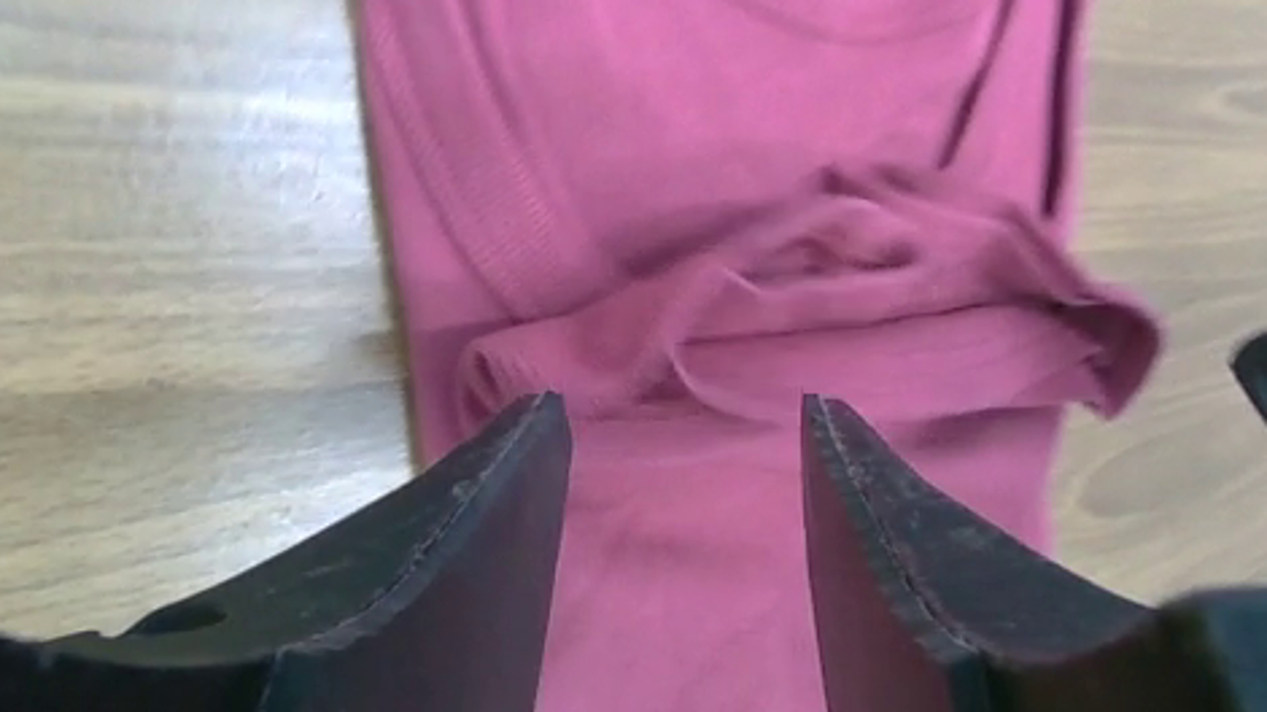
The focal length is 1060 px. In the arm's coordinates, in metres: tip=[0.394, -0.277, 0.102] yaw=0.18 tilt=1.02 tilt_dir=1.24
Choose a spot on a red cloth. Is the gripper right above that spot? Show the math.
Red cloth: at (713, 171)
Where the gripper would land: (440, 366)
Gap right in the picture: about 0.070 m
Gap up in the picture: about 0.042 m
Picture right, in the arm's axes = (cos(yaw), sin(yaw)) = (cos(0.18), sin(0.18)) = (0.984, 0.179)
Picture up, in the arm's axes = (-sin(yaw), cos(yaw)) = (-0.179, 0.984)
Move = gap right * picture right + gap up * picture up = 0.070 * (0.984, 0.179) + 0.042 * (-0.179, 0.984) = (0.061, 0.054) m
Goal = tip + move = (0.394, -0.277) + (0.061, 0.054) = (0.455, -0.223) m
Distance to move = sqrt(0.061^2 + 0.054^2) = 0.081 m
Lined up (within 0.02 m)? 0.081 >= 0.02, so no
